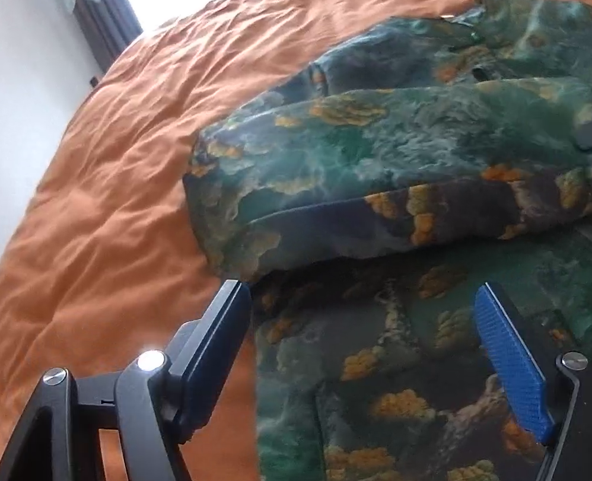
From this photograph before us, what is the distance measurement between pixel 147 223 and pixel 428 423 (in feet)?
0.919

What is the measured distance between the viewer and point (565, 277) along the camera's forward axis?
6.28 inches

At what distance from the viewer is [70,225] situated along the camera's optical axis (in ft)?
1.261

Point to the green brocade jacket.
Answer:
[483,362]

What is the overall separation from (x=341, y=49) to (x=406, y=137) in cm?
20.3

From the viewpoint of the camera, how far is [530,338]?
78mm

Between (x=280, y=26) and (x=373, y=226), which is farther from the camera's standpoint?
(x=280, y=26)

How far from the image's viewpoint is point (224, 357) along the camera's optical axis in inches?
3.95

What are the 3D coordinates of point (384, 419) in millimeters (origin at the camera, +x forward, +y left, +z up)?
(160, -39, -89)

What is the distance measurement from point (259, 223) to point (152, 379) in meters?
0.147

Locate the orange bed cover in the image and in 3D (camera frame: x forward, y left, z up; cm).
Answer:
(127, 166), at (42.0, 21.5, 8.5)

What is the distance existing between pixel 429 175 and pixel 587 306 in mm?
115

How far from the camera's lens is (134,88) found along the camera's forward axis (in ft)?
2.057

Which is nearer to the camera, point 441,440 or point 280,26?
point 441,440

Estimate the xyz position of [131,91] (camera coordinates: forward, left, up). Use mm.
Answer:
(622, 331, 272)

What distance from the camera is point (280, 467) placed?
16.2 centimetres

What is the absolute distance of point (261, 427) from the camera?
18.2cm

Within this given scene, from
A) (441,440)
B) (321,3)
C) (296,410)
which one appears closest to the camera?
(441,440)

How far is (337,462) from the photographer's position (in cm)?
15.3
